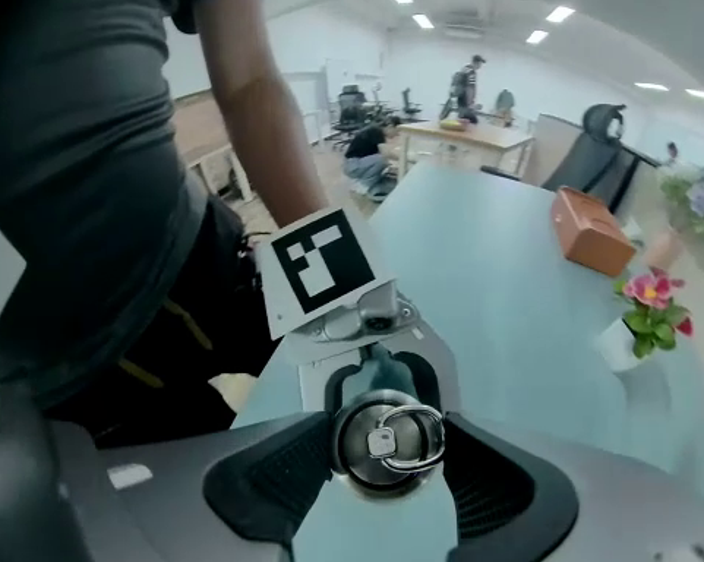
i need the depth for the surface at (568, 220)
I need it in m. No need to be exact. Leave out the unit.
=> 0.35
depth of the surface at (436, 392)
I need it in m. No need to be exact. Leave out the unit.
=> 0.14
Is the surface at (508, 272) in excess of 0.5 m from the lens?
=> no
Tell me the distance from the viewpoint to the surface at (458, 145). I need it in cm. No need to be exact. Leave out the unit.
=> 127
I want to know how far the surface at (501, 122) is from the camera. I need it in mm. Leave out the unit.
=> 3086
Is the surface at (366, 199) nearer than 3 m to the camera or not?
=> yes
